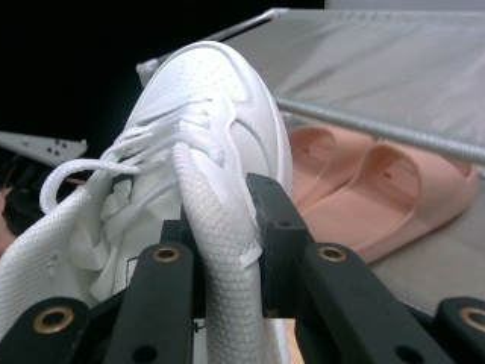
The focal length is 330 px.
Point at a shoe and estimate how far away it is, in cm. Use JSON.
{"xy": [419, 200], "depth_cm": 33.3}
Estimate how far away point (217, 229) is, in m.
0.080
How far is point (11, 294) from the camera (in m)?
0.087
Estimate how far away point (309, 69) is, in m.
0.328
